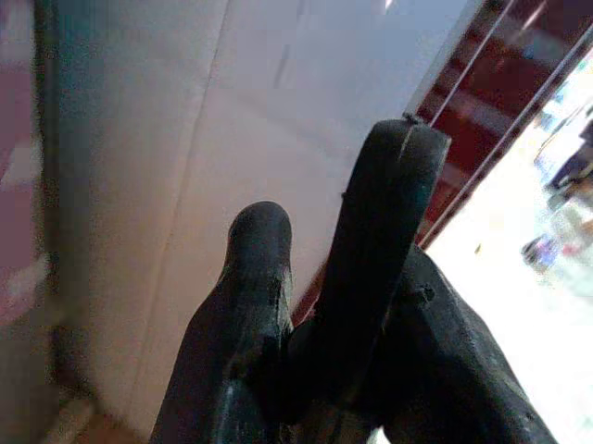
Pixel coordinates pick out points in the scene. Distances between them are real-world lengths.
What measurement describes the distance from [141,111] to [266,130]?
145 mm

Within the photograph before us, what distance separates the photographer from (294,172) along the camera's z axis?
14.06 inches

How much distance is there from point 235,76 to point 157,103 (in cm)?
9.8

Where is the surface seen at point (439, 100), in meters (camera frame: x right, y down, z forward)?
(0.105, -0.090, 0.279)

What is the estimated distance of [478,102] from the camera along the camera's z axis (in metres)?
0.27

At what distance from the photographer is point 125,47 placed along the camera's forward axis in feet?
1.19

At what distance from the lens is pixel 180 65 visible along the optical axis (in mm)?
351

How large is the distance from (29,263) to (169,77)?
0.774 ft

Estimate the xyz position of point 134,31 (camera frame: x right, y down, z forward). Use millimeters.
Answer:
(-152, -177, 351)

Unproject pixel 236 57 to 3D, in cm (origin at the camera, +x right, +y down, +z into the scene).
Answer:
(-5.3, -14.2, 32.8)

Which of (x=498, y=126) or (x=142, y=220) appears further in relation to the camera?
(x=142, y=220)

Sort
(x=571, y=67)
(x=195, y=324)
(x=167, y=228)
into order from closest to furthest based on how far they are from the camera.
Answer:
(x=195, y=324), (x=571, y=67), (x=167, y=228)

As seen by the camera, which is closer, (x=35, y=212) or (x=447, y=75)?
(x=447, y=75)

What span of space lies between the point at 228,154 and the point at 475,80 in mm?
228

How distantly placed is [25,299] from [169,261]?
0.506ft

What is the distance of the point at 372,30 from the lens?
27.8cm

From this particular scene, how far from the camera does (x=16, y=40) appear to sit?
26.0 centimetres

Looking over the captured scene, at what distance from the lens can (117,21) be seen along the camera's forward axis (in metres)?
0.35

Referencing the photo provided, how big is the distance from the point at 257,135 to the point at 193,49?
0.309ft

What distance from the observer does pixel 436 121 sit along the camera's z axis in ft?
0.94

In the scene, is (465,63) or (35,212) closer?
(465,63)

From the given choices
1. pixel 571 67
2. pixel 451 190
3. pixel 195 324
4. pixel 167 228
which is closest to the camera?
pixel 195 324

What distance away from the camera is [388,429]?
66 mm
